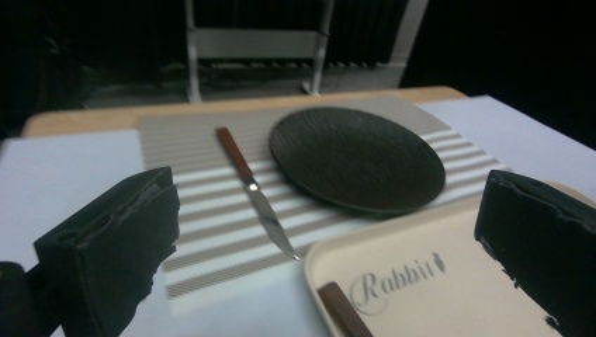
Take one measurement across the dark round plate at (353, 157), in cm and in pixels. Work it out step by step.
Physical size ~ 20.3 cm
Opposite edges: (269, 137), (443, 181)
Size in pixels = sqrt((443 - 269)**2 + (181 - 137)**2) = 179 px
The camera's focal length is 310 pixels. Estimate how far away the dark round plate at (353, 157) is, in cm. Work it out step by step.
Depth = focal length * physical size / size in pixels = 310 * 20.3 / 179 = 35.2 cm
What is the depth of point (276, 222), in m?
0.284
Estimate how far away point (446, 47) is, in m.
1.446
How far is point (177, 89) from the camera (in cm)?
183.9
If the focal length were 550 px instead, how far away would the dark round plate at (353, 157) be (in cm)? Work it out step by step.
Depth = focal length * physical size / size in pixels = 550 * 20.3 / 179 = 62.4 cm
